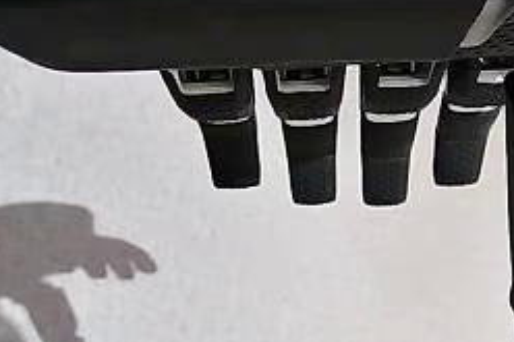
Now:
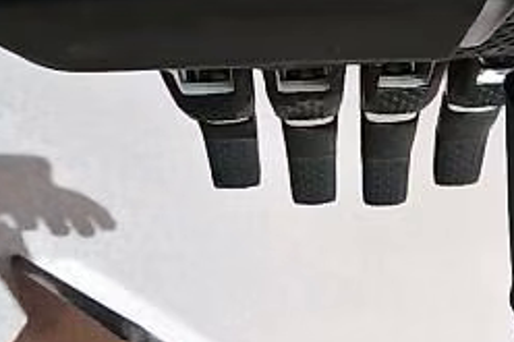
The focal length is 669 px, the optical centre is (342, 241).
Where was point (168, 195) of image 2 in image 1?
[225, 284]
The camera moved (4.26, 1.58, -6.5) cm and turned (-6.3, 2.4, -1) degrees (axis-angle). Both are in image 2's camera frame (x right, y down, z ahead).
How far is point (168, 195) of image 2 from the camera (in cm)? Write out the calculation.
Match in image 1: (225, 284)
Lens distortion: small
Without the rotation = (225, 284) rotated by (6.3, -2.4, 1) degrees = (196, 208)
Parallax in x = 196 - 168 = 28 px
Pixels from centre = 196 - 342 = -146 px
Depth = (focal length * move right - pixels from centre * move ahead) / parallax = (669 * 4.26 - (-146) * (-6.5)) / 28 = (2849.94 - 949) / 28 = 1900.94 / 28 = 67.9 cm
